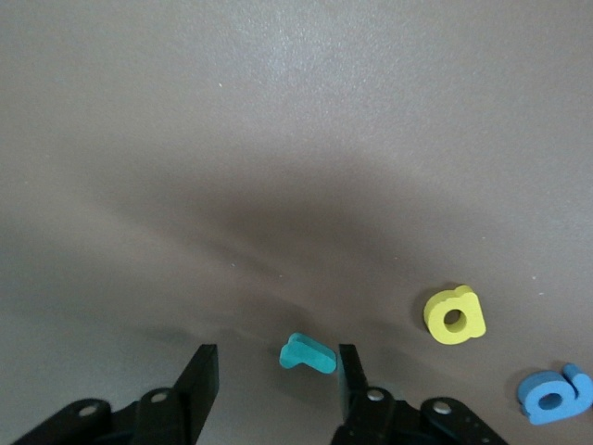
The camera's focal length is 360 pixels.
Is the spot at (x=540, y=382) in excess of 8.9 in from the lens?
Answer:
no
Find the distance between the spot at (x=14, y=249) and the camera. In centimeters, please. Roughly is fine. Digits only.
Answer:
17
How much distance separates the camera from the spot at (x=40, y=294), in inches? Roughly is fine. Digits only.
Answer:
7
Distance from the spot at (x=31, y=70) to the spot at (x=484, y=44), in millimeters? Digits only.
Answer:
182
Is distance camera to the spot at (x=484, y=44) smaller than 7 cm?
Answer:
no
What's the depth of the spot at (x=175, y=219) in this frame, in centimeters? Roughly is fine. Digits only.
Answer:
16
